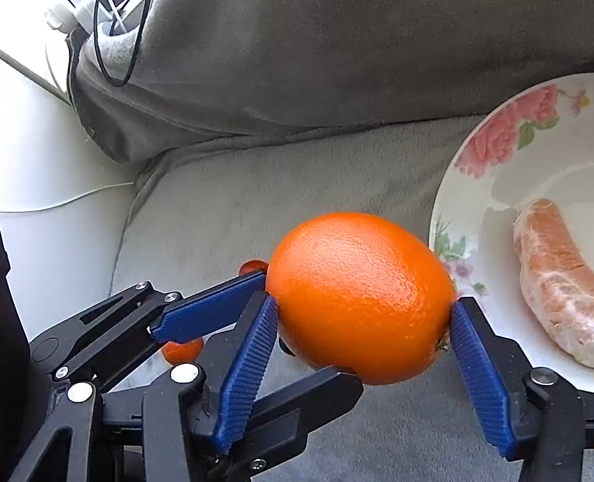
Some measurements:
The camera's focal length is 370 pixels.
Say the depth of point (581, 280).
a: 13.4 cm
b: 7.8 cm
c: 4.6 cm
a
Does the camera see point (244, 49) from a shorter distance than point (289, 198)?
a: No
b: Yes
b
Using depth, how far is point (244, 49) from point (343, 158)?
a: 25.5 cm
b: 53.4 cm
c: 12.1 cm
c
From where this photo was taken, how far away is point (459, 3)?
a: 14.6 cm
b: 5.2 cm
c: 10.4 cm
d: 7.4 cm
a
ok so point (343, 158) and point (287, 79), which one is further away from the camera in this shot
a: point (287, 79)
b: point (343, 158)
b
